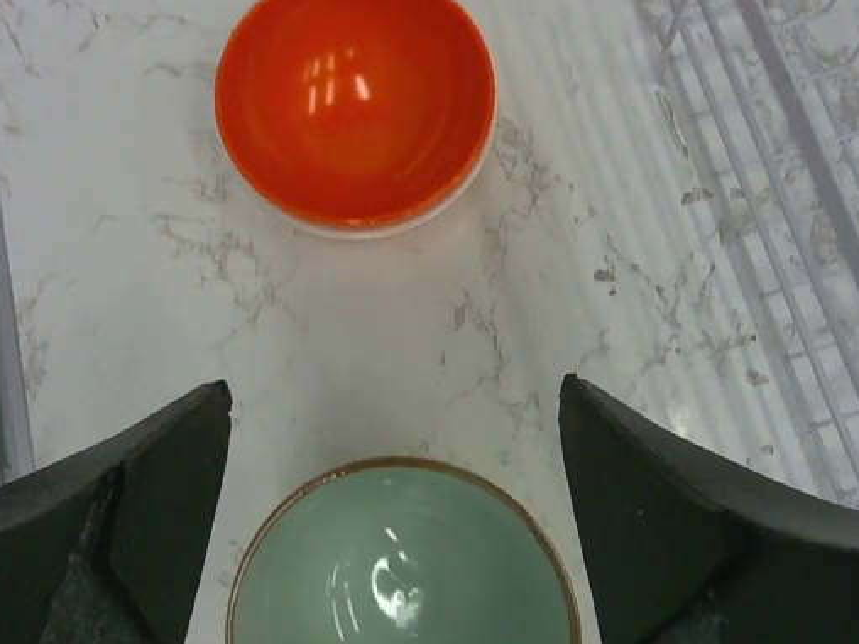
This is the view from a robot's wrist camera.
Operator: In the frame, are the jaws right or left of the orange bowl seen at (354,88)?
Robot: Right
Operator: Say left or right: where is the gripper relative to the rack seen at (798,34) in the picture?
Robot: Left
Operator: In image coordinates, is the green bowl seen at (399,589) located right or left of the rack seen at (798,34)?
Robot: Left
